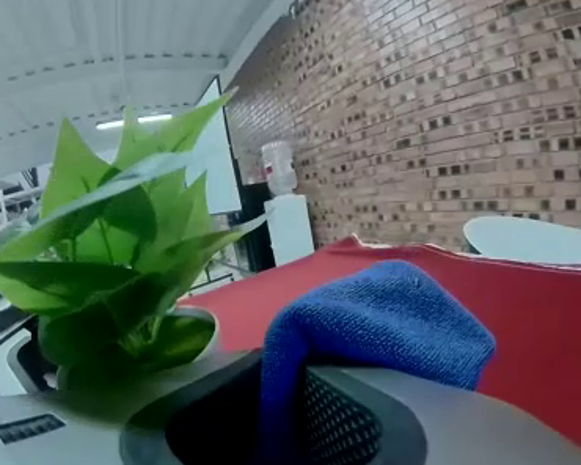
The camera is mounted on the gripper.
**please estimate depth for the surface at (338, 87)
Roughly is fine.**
Roughly 164 cm from the viewpoint.

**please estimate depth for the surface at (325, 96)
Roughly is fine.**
Roughly 177 cm from the viewpoint.

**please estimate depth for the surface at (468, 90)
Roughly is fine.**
Roughly 95 cm from the viewpoint.

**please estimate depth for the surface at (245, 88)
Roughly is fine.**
Roughly 276 cm from the viewpoint.

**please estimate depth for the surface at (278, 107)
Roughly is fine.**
Roughly 232 cm from the viewpoint.

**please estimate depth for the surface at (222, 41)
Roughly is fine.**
Roughly 277 cm from the viewpoint.

